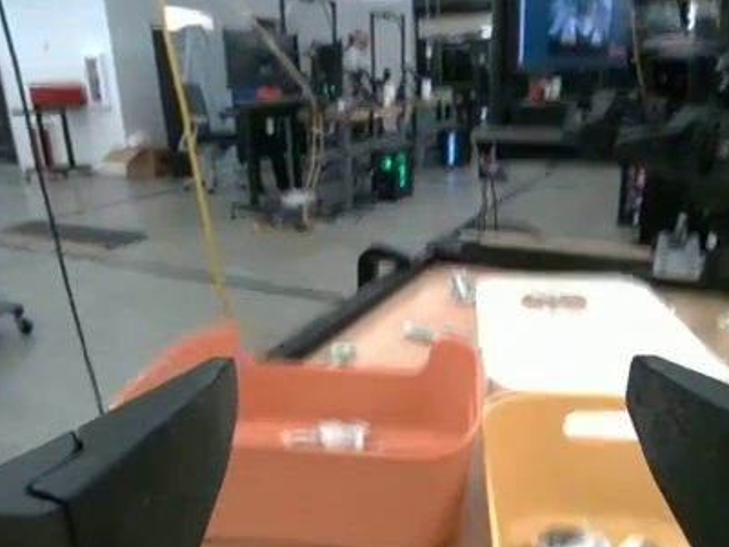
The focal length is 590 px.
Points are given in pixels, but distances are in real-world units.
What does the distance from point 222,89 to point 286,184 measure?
78.8 centimetres

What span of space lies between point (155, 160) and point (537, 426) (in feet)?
16.59

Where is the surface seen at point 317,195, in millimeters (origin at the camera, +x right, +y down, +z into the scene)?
(-302, -503, 3801)

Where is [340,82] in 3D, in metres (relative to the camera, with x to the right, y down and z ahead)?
(-0.158, -1.291, 3.980)

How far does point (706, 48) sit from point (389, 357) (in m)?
0.40

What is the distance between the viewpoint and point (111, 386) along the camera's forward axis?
1.95m

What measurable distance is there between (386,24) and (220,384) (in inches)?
198.56

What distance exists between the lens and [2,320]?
253.7 centimetres

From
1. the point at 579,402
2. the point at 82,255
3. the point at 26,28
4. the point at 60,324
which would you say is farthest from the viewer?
the point at 26,28

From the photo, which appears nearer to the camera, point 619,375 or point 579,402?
point 579,402

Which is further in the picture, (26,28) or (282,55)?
(26,28)

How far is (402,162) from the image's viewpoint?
4.06 metres

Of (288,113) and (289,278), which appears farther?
(288,113)

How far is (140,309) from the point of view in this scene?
253.3cm

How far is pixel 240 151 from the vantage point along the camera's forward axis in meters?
3.85

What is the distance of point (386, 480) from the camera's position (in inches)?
10.84

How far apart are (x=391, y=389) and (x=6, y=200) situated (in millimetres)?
5002

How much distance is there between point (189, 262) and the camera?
3038 millimetres

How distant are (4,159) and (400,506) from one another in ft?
18.71

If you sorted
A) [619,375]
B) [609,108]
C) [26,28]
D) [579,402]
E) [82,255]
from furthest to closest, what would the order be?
[26,28] > [82,255] > [609,108] > [619,375] > [579,402]

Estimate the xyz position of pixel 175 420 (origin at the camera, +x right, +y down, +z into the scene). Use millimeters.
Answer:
(-26, 20, 81)

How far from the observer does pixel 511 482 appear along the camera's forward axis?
31.4 centimetres

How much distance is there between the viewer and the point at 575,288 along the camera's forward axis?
1.617ft
